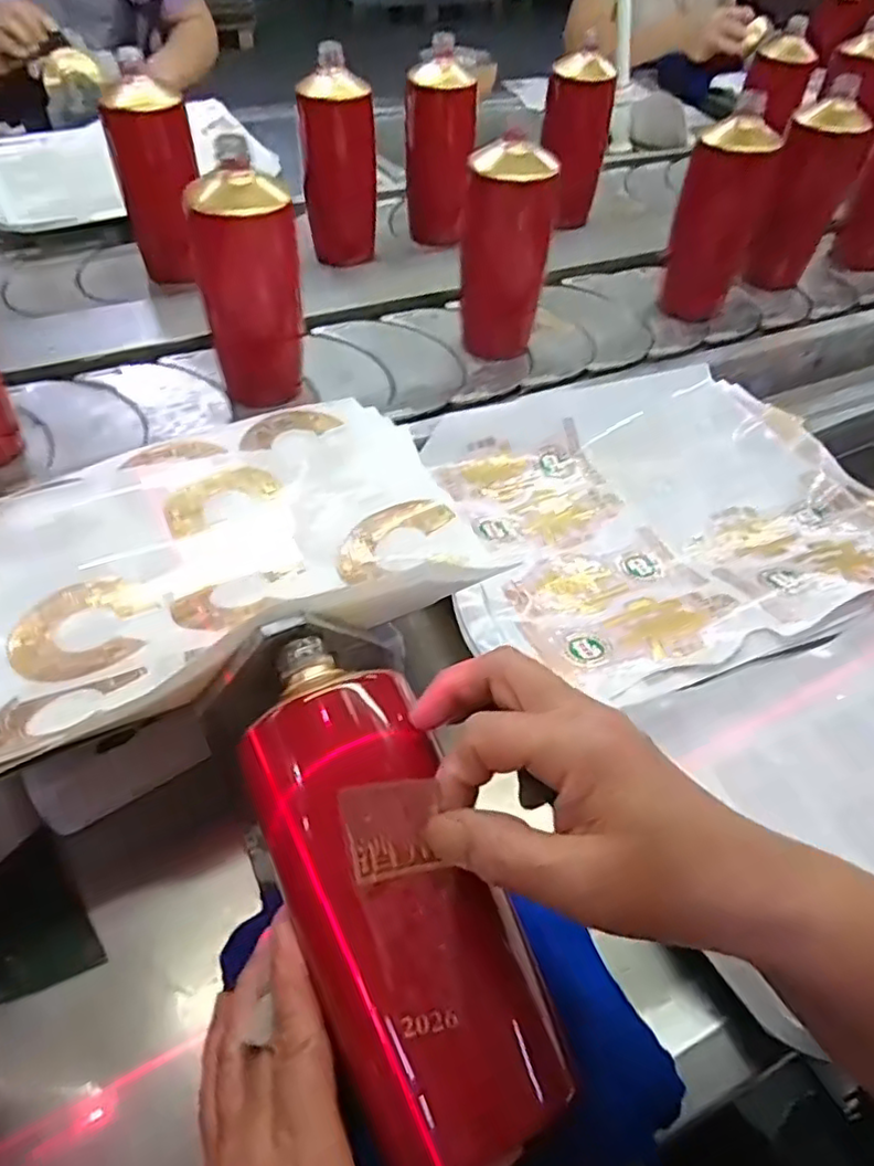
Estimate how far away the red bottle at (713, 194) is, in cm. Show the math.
Endpoints: (760, 91), (683, 322)
Real size ~ 25.8 cm
Size in the image = sqrt((760 - 683)**2 + (322 - 91)**2) = 243 px
Focal length ~ 690 px
Distance = focal length * real size / size in the image = 690 * 25.8 / 243 = 73.3 cm
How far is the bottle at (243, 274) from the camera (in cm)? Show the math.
Endpoints: (227, 133), (271, 409)
Real size ~ 23.4 cm
Size in the image = sqrt((271 - 227)**2 + (409 - 133)**2) = 279 px
Distance = focal length * real size / size in the image = 690 * 23.4 / 279 = 57.9 cm
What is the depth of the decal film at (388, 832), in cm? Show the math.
Endpoints: (383, 782), (398, 878)
Real size ~ 3.5 cm
Size in the image = sqrt((398 - 383)**2 + (878 - 782)**2) = 97 px
Distance = focal length * real size / size in the image = 690 * 3.5 / 97 = 24.9 cm
